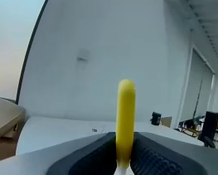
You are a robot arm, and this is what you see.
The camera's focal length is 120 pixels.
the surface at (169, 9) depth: 1391 mm
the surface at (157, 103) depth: 1548 mm
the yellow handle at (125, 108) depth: 90 mm
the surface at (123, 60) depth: 1113 mm
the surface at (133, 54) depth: 1160 mm
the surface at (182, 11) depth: 1503 mm
